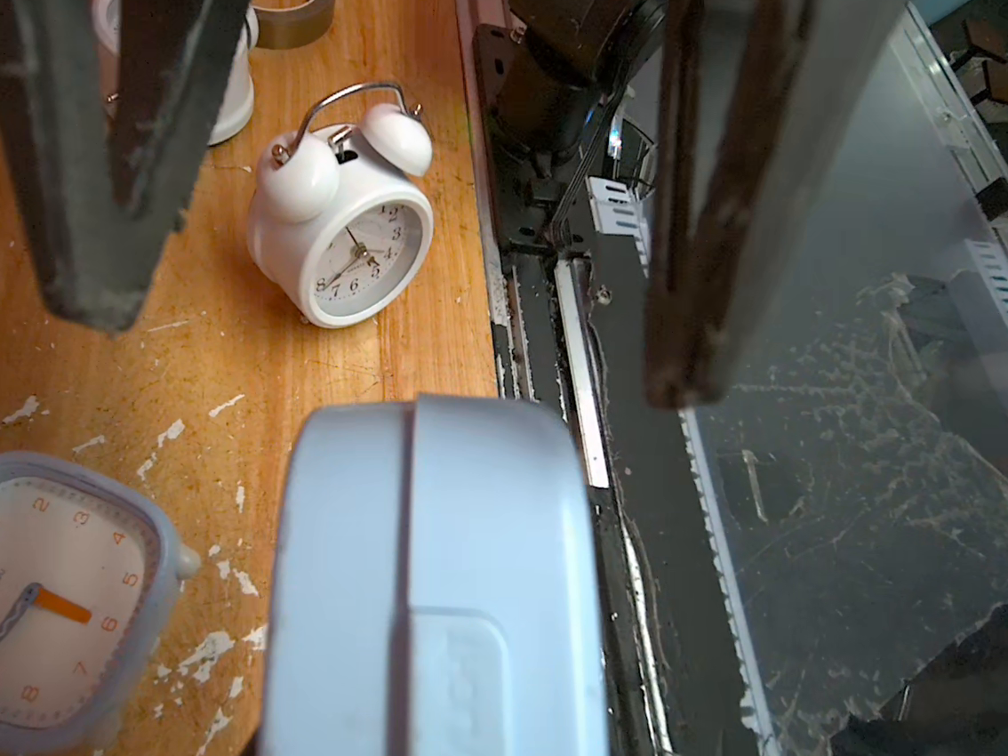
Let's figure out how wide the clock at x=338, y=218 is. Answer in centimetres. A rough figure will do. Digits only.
10
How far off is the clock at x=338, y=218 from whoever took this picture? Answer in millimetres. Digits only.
256
